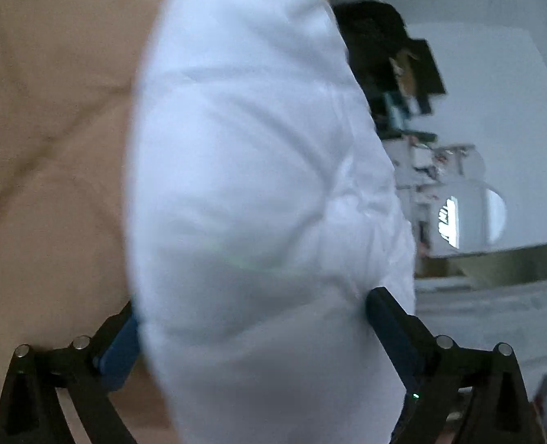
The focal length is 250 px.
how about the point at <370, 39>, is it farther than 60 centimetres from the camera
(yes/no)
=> yes
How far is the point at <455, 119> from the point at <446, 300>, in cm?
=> 124.7
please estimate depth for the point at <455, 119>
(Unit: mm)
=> 1288
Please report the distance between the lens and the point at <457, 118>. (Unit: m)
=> 1.274
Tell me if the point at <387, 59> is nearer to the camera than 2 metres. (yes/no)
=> yes
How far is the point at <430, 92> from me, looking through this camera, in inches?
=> 51.4
